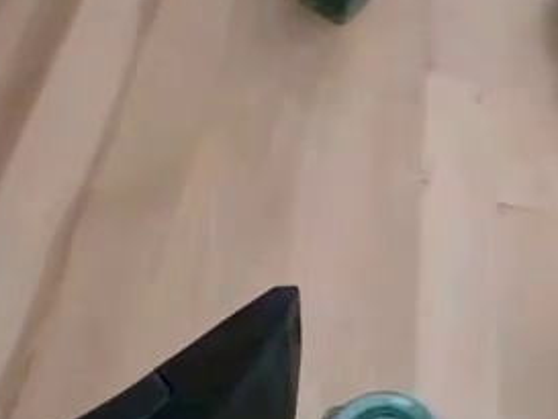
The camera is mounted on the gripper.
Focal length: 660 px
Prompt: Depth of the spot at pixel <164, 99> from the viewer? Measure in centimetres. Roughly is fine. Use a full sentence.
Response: The estimated depth of the spot at pixel <164, 99> from the camera is 42 centimetres.

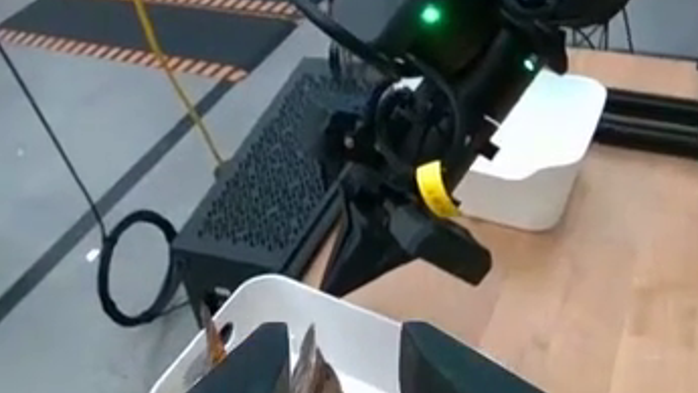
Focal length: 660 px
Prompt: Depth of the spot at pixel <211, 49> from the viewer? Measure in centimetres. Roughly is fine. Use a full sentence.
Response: The estimated depth of the spot at pixel <211, 49> from the camera is 276 centimetres.

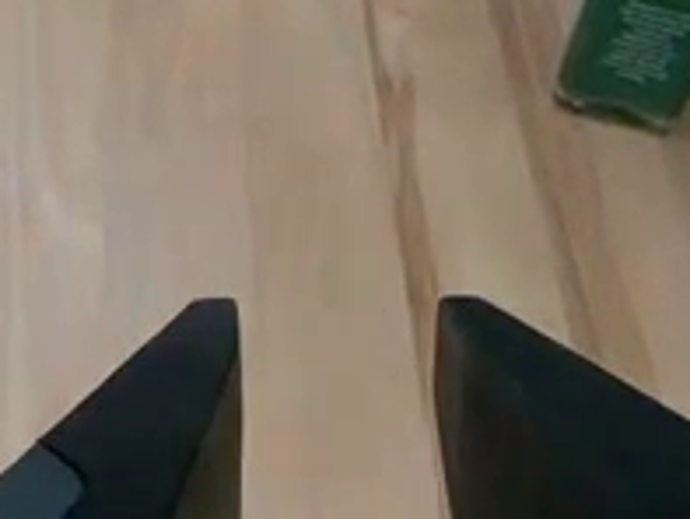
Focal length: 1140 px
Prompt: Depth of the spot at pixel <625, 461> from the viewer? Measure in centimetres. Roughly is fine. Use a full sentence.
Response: The estimated depth of the spot at pixel <625, 461> from the camera is 7 centimetres.

